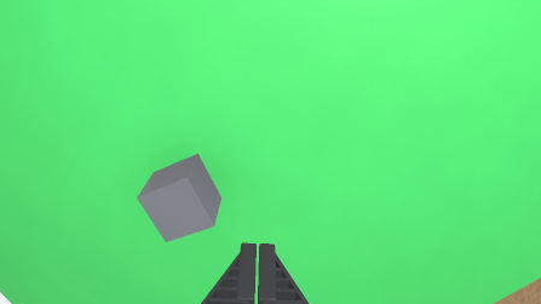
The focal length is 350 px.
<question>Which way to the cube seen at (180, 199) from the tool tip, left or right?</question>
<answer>Left.</answer>
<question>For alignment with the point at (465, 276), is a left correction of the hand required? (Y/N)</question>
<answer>N.</answer>
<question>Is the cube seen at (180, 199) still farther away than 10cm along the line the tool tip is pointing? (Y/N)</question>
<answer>N.</answer>
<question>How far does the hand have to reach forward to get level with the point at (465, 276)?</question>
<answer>7.8cm.</answer>
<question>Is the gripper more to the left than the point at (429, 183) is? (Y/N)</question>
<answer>Y.</answer>
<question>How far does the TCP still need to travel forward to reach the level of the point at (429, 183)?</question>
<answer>7.8cm.</answer>
